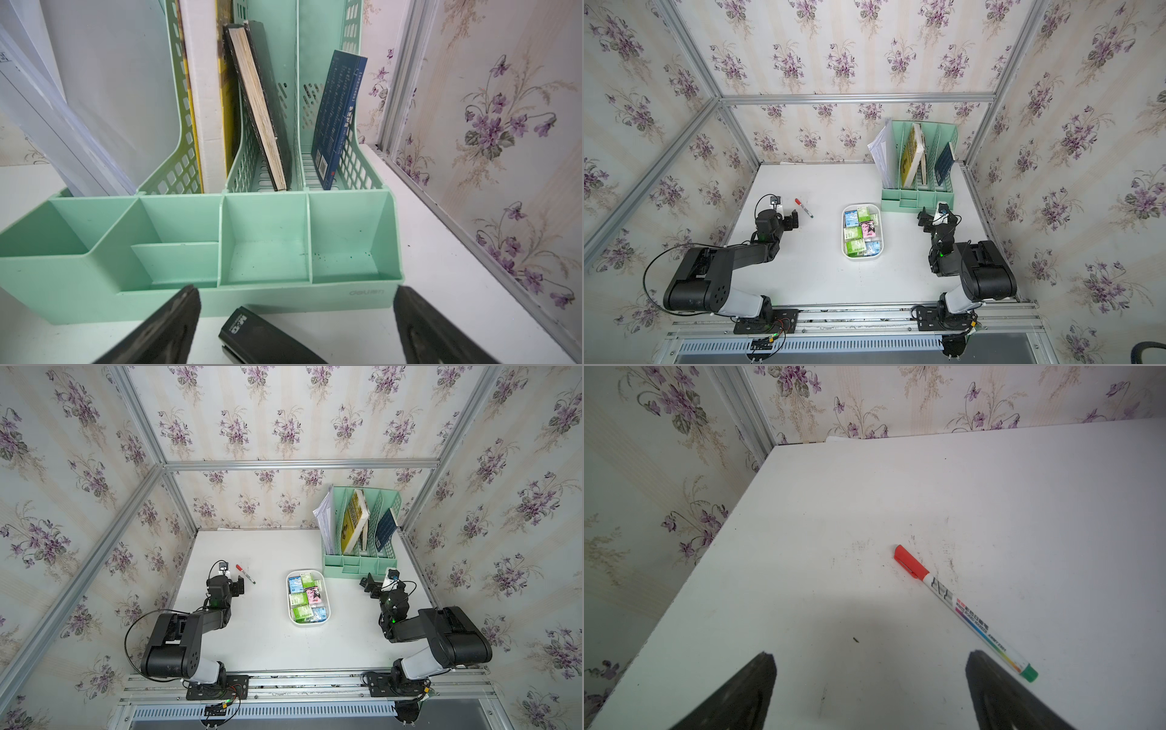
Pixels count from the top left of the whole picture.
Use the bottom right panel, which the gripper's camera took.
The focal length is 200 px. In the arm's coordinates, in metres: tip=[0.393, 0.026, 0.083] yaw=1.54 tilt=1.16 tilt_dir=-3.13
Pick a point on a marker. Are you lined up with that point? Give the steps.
Marker: at (961, 610)
Spot straight below the gripper: (883, 685)
Offset right in the image ≈ 0.069 m
Offset up in the image ≈ 0.048 m
Image right, in the arm's axes = (cos(yaw), sin(yaw)) = (cos(1.54), sin(1.54)) = (0.031, 1.000)
Image up, in the arm's axes = (-sin(yaw), cos(yaw)) = (-1.000, 0.031)
Move = offset right · image right + offset up · image up = 0.069 · (0.031, 1.000) + 0.048 · (-1.000, 0.031) = (-0.046, 0.070) m
Target = tip + move = (0.393, 0.026) + (-0.046, 0.070) = (0.347, 0.096) m
Distance to move = √((-0.046)² + 0.070²) = 0.084 m
Lined up (within 0.02 m)? 0.084 ≥ 0.02, so no
